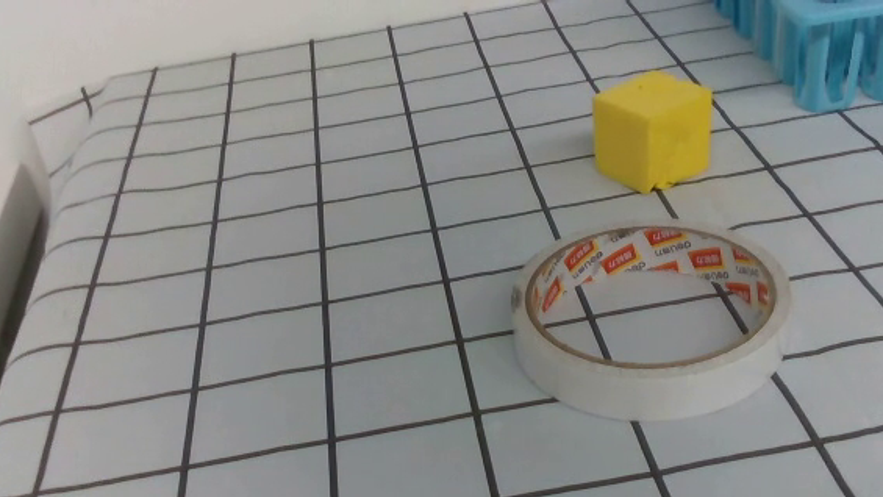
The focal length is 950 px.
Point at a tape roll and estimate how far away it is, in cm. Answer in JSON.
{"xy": [705, 383], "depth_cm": 30.5}
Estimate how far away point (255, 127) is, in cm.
53.9
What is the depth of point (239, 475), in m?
0.32
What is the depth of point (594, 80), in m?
0.53
